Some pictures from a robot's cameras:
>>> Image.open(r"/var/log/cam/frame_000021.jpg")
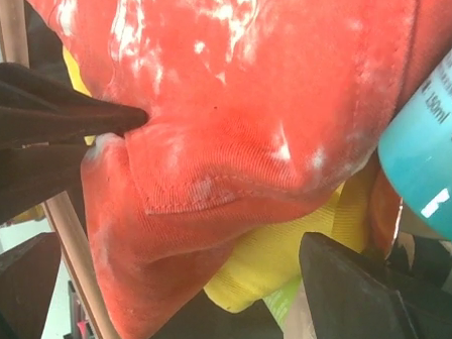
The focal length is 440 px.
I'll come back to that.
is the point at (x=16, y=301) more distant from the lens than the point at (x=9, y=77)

No

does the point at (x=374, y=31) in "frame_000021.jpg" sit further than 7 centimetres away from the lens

Yes

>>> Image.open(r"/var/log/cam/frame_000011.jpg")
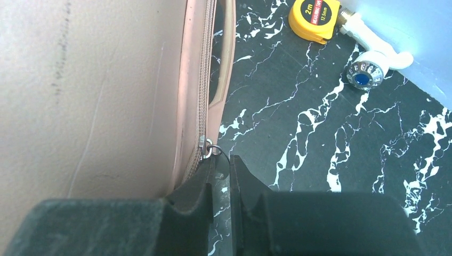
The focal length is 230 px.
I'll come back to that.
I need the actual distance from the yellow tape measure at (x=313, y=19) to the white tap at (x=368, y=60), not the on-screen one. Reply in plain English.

That's roughly 8.1 centimetres.

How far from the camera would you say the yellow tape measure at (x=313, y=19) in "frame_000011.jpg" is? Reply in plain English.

Looks like 27.6 centimetres.

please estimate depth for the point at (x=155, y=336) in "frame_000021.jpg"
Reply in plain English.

Estimated at 27.8 centimetres.

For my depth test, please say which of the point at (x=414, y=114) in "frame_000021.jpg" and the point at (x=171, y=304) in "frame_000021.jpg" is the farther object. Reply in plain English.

I think the point at (x=171, y=304) in "frame_000021.jpg".

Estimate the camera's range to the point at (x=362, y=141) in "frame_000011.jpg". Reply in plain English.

It's about 26.9 centimetres away.

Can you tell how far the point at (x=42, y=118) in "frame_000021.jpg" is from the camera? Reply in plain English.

The camera is 17.6 centimetres from the point at (x=42, y=118) in "frame_000021.jpg".

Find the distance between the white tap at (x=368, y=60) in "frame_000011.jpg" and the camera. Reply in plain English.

Depth: 25.3 centimetres.

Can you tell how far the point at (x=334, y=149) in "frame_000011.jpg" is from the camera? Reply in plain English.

That's 26.4 centimetres.

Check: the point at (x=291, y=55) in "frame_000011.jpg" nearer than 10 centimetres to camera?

No

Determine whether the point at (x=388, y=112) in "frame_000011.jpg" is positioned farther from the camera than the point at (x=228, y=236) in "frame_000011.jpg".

Yes

